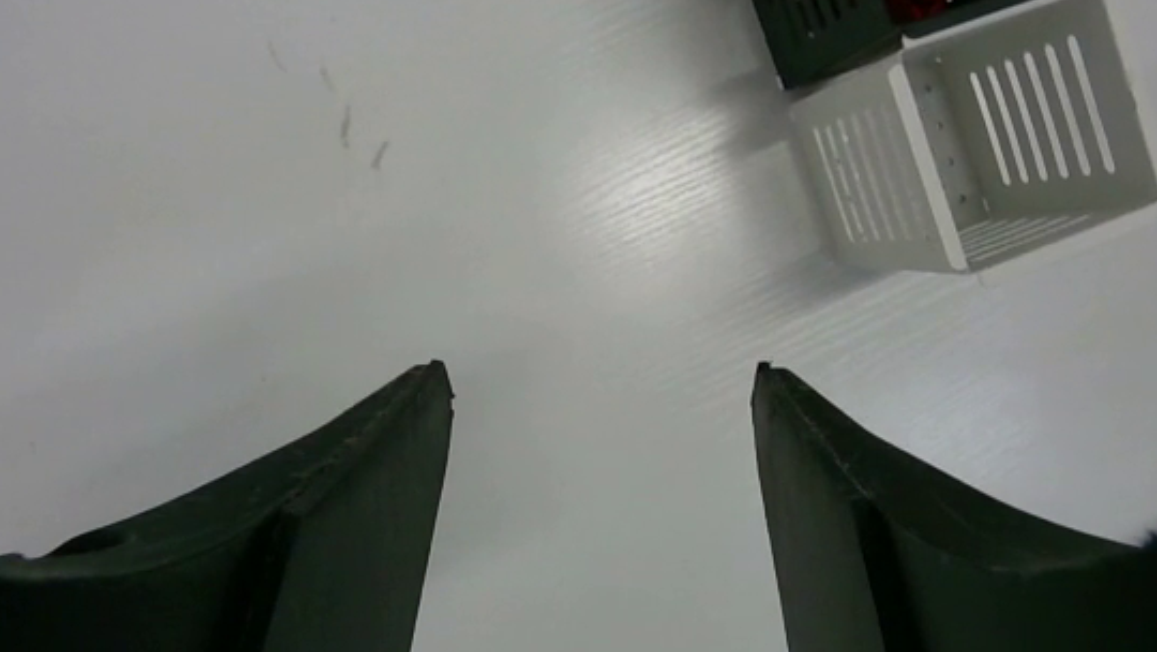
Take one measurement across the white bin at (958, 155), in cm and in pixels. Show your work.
Real span ≈ 12.4 cm
Edges: (817, 200), (1132, 95)
Span in the image = √((1132 − 817)² + (200 − 95)²) = 332 px
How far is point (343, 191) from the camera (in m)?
0.340
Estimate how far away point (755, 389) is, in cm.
34.5
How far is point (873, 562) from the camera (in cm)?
7.8
